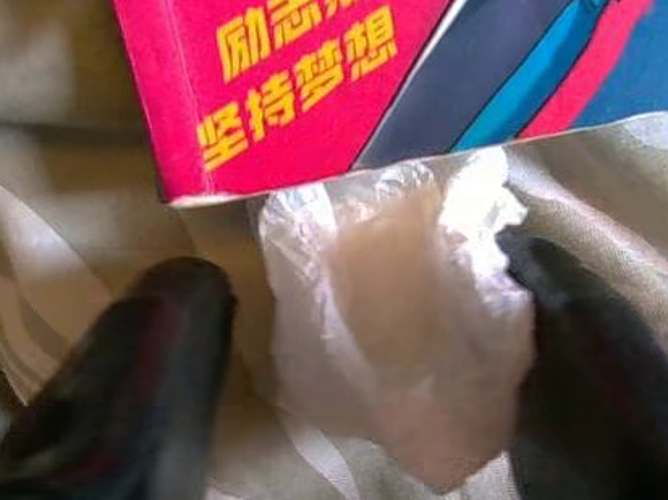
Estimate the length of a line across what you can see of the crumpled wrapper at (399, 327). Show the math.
Actual size ≈ 3.5 cm
Edge pixels: (273, 343), (533, 312)
Size in pixels = √((533 − 273)² + (343 − 312)²) = 262 px
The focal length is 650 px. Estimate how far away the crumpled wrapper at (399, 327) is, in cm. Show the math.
Distance from the camera = focal length × actual size ÷ size in pixels = 650 × 3.5 ÷ 262 = 8.7 cm
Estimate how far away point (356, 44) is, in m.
0.074
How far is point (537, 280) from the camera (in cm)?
8.1
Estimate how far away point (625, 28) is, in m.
0.078
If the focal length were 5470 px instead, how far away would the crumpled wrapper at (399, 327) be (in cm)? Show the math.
Distance from the camera = focal length × actual size ÷ size in pixels = 5470 × 3.5 ÷ 262 = 73.1 cm
